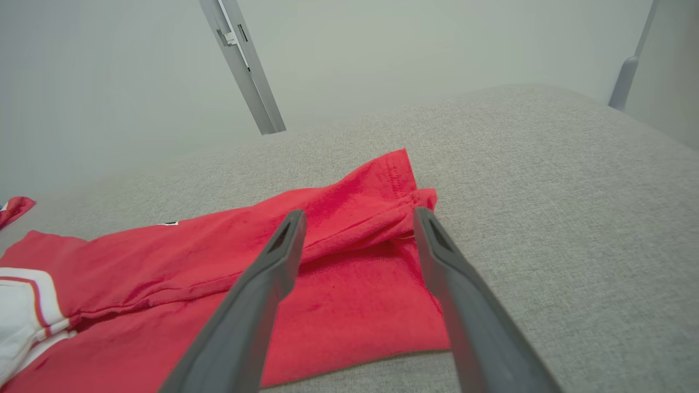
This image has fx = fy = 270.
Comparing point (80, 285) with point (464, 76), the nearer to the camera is point (80, 285).
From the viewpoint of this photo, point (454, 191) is 237 mm away.
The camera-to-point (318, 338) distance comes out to 162 mm.
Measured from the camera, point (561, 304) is 155 mm away.
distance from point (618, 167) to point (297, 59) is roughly 626 mm
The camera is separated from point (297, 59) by 641 mm.
